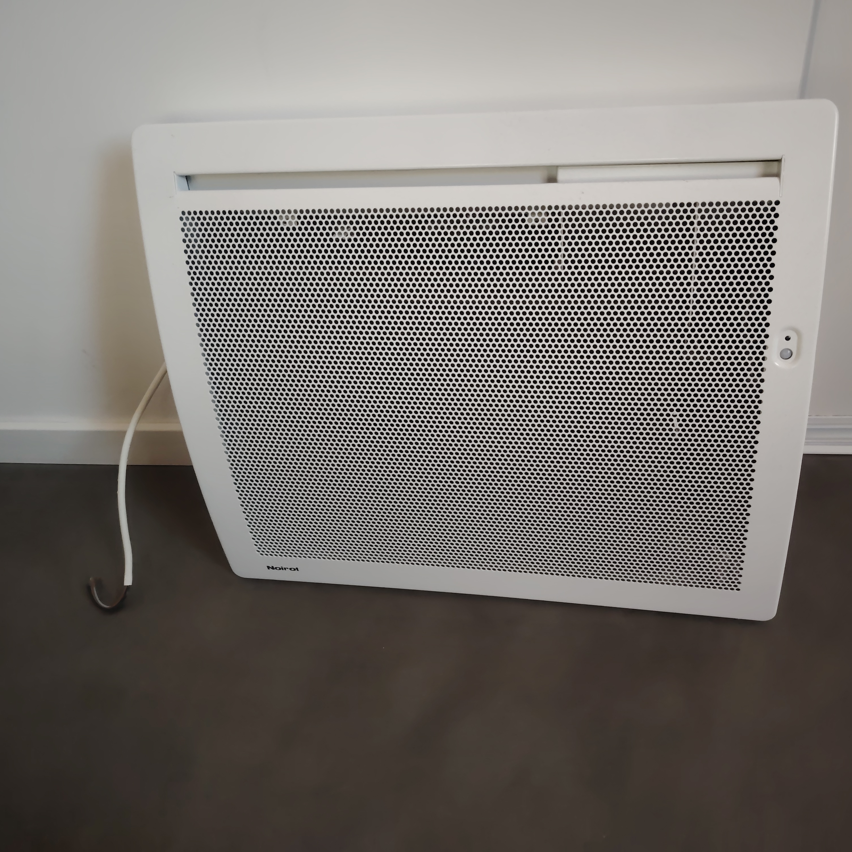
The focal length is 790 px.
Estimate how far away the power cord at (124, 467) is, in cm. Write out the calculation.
Opposite edges: (164, 363), (103, 609)
True span ≈ 28.0 cm
Span in the image = √((164 - 103)² + (609 - 363)²) = 253 px
Depth = focal length × true span / span in the image = 790 × 28.0 / 253 = 87.4 cm
